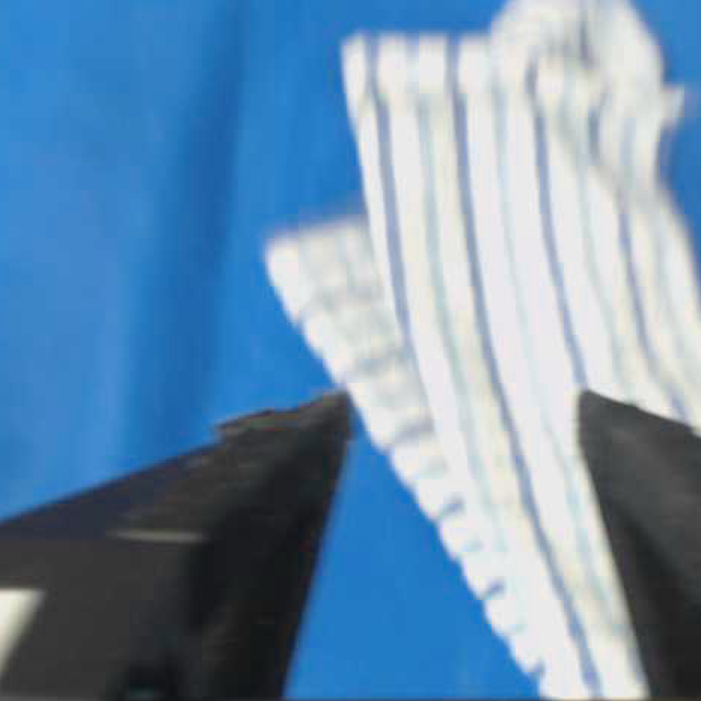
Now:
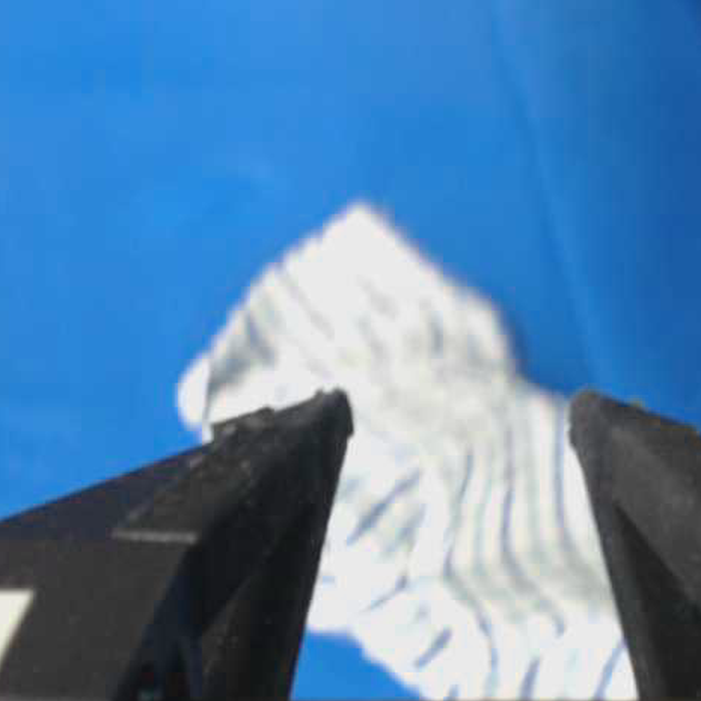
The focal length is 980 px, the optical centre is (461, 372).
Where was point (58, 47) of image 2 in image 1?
out of view
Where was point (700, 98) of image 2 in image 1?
out of view
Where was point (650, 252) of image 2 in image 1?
out of view
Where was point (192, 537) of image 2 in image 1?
on the gripper
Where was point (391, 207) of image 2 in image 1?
out of view
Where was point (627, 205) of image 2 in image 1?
out of view
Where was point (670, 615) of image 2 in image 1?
on the gripper
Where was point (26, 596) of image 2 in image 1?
on the gripper
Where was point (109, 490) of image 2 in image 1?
on the gripper
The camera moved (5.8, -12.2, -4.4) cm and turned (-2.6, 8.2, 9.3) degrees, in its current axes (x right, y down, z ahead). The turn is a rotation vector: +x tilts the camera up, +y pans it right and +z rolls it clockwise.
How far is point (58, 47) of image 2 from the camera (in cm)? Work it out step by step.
Match in image 1: out of view, so can't triangulate
Estimated depth ≈ 46.4 cm
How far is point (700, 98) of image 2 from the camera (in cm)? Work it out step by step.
Match in image 1: out of view, so can't triangulate
Estimated depth ≈ 48.1 cm
